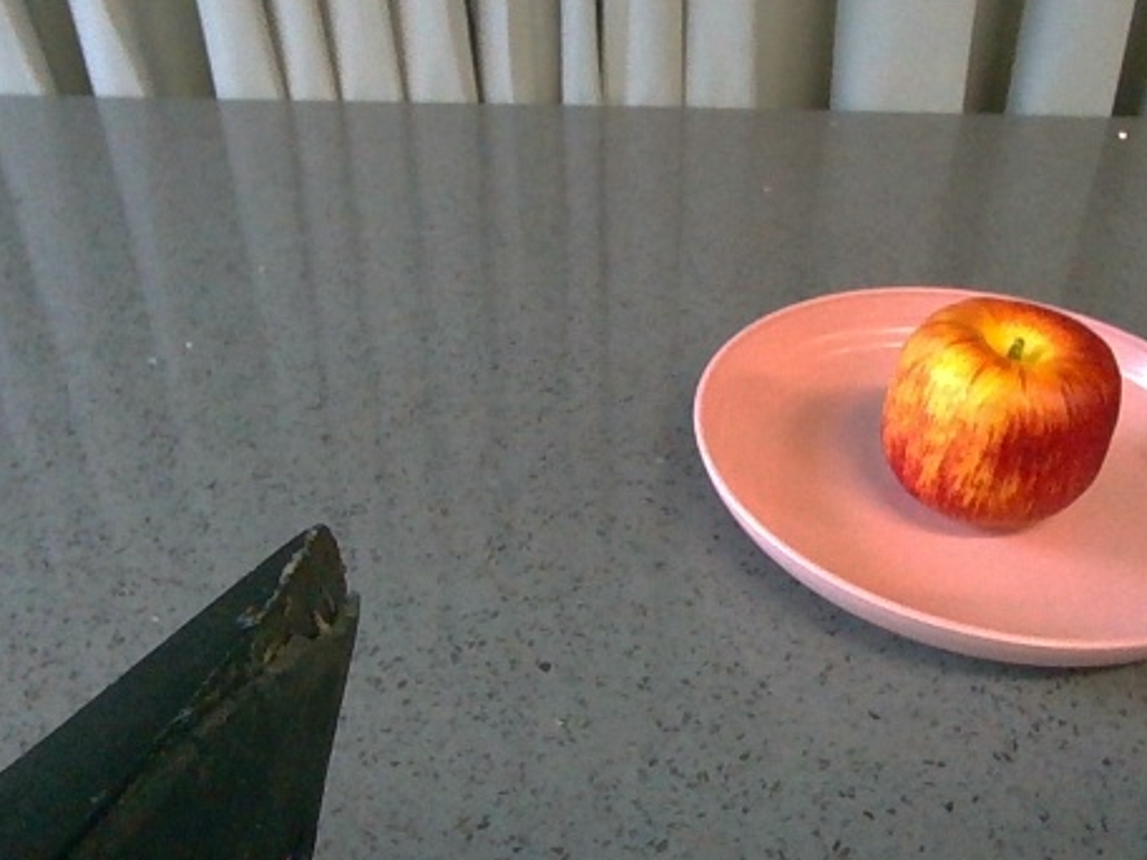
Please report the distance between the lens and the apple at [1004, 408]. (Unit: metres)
About 0.291 m.

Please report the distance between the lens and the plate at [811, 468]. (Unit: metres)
About 0.352 m.

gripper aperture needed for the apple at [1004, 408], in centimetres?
6.7 cm or so.

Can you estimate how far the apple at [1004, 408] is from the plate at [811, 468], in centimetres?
About 8.2 cm, straight-line.

